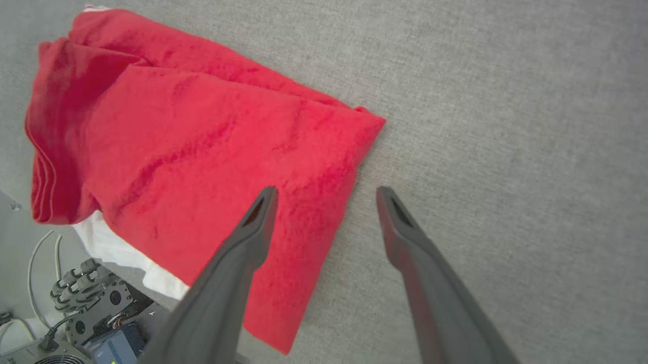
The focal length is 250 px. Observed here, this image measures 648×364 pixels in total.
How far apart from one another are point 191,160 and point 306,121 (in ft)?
0.257

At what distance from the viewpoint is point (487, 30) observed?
0.495 feet

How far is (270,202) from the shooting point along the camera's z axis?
0.097m

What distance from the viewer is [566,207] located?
13.5 centimetres

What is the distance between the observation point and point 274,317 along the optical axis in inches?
5.94

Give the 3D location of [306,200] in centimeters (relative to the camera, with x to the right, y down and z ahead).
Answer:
(-1.0, 1.2, 14.8)

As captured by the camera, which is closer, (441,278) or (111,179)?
(441,278)

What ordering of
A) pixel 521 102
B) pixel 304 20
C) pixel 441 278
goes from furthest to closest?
pixel 304 20 > pixel 521 102 > pixel 441 278

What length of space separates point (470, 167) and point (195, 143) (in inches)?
6.65

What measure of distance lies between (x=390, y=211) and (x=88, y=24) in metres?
0.225

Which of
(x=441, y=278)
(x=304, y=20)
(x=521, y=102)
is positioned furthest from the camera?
(x=304, y=20)

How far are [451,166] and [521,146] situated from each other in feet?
0.133

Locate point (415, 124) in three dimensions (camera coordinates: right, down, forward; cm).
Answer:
(5.7, -3.4, 15.2)

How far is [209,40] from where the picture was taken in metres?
0.166

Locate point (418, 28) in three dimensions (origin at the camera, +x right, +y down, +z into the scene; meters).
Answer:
(0.062, -0.098, 0.158)

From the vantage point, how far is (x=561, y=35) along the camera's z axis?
0.472 feet

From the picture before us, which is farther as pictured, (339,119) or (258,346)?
(258,346)

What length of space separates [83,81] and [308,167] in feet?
0.514

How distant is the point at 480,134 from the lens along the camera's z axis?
145 mm

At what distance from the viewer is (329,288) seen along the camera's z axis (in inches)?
6.31

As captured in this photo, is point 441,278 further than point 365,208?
No

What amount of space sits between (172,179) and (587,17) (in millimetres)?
283

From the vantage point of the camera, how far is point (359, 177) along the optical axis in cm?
15.7
